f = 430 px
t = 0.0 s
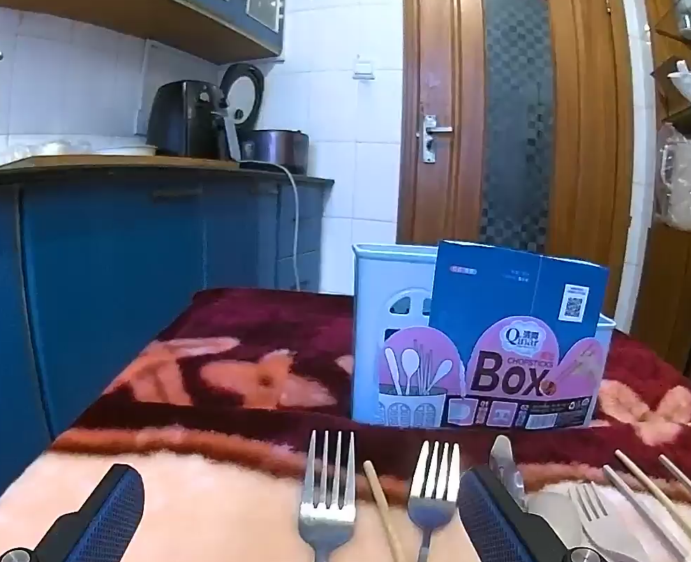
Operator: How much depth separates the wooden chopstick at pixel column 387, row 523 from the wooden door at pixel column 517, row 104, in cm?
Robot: 119.7 cm.
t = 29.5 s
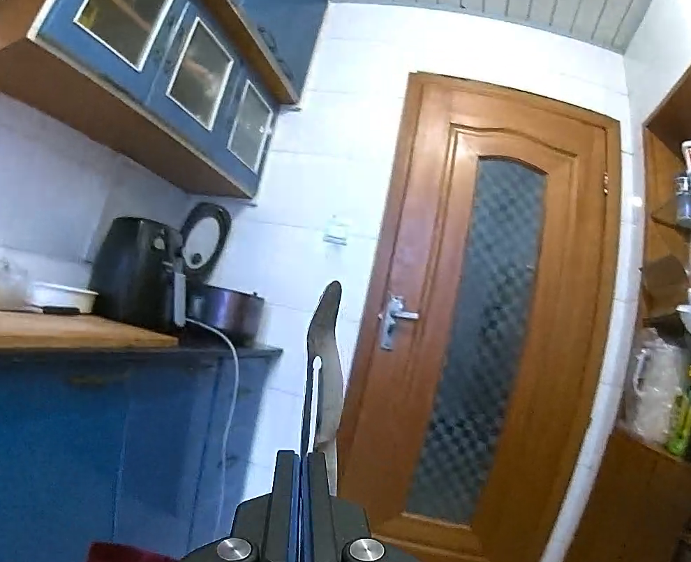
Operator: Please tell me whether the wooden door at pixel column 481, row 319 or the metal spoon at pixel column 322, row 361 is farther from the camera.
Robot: The wooden door.
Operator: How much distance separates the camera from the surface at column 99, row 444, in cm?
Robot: 65.8 cm.
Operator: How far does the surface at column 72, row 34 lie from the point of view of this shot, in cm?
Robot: 63.0 cm.
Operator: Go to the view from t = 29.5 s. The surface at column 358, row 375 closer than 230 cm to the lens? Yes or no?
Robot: Yes.
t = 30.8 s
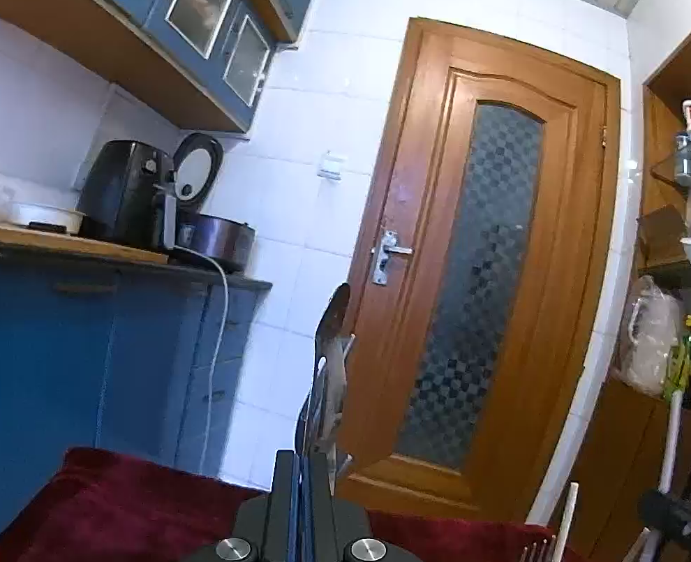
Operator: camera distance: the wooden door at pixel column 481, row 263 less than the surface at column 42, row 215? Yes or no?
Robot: No.
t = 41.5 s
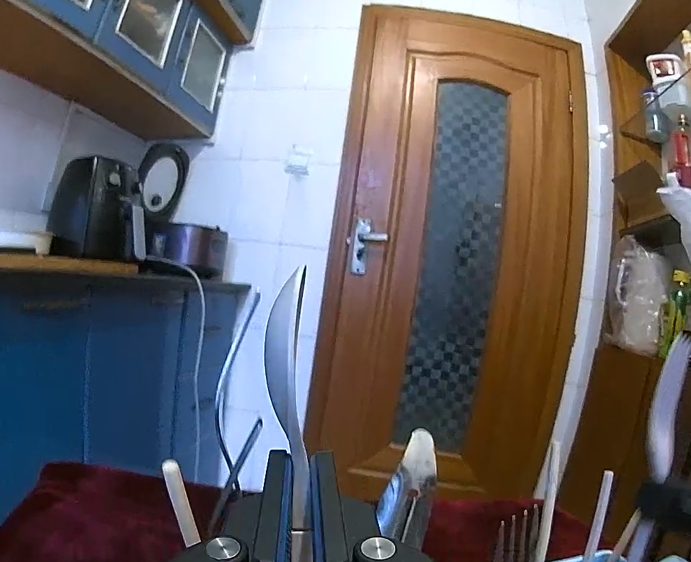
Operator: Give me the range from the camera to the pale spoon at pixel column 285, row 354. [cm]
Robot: 12.2 cm.
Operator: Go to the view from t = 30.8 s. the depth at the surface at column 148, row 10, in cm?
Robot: 80.4 cm.
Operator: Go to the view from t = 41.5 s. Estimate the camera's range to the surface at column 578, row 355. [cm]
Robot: 130.5 cm.
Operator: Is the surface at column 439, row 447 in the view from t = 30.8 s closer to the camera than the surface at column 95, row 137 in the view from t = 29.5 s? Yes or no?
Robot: No.
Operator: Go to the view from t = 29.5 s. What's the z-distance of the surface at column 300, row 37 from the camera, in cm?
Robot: 149.0 cm.
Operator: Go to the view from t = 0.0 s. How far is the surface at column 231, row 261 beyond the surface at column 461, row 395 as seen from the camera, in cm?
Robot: 80.6 cm.
